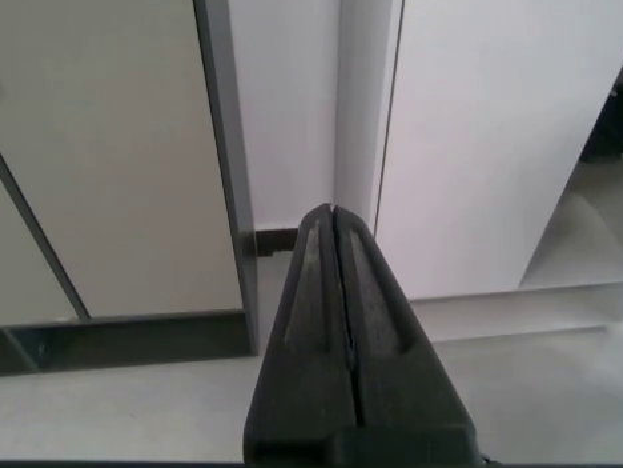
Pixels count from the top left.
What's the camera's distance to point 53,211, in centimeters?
48.6 centimeters.
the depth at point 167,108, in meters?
That's 0.427 meters.
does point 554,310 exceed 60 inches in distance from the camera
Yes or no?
No.
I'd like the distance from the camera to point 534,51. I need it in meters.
I'd say 0.427 meters.
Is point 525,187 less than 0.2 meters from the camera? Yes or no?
No.
